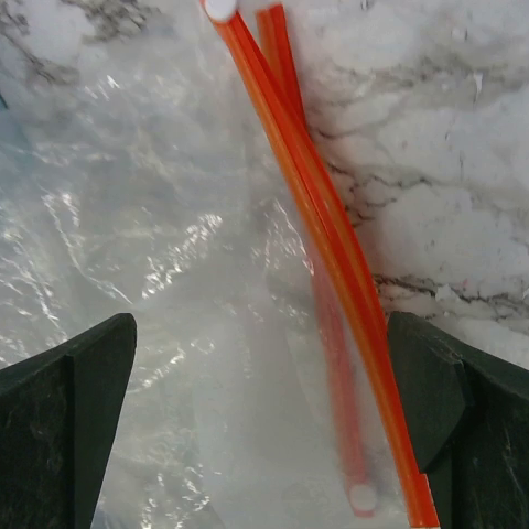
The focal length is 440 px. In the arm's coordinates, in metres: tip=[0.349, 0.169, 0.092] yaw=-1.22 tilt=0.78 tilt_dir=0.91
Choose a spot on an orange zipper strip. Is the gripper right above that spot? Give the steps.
Orange zipper strip: pixel (306, 176)
Where the gripper would land: (340, 268)
Gap right in the image ≈ -0.004 m
Gap up in the image ≈ 0.047 m
Image right, in the arm's axes = (cos(yaw), sin(yaw)) = (cos(-1.22), sin(-1.22)) = (0.344, -0.939)
Image up, in the arm's axes = (-sin(yaw), cos(yaw)) = (0.939, 0.344)
Move = gap right × image right + gap up × image up = -0.004 × (0.344, -0.939) + 0.047 × (0.939, 0.344) = (0.043, 0.020) m
Target = tip + move = (0.349, 0.169) + (0.043, 0.020) = (0.392, 0.189) m
Distance to move = √(0.043² + 0.020²) = 0.047 m
Lined up (within 0.02 m)? 0.047 ≥ 0.02, so no
